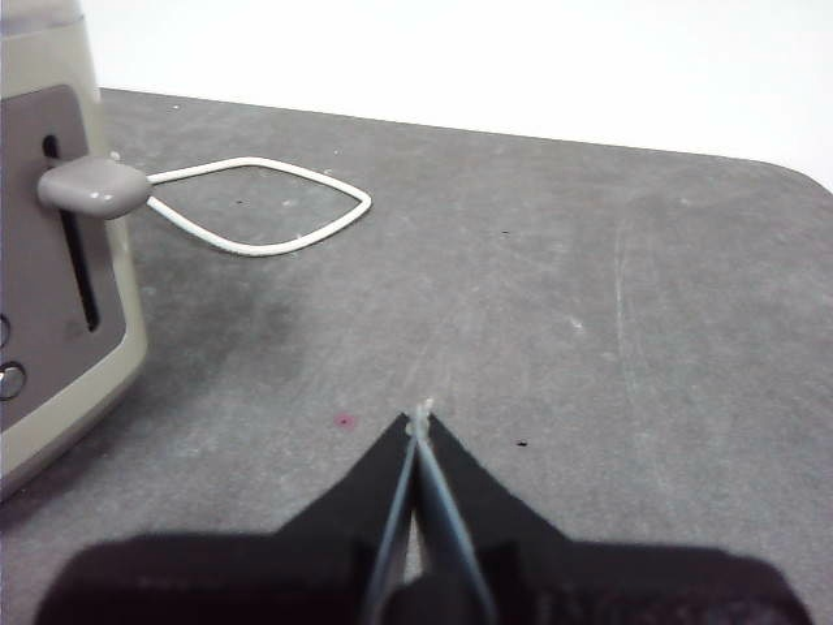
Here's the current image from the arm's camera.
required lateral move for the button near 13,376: left
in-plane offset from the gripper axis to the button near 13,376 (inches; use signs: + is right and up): [-5.7, -0.9]
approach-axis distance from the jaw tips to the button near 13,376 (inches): 2.7
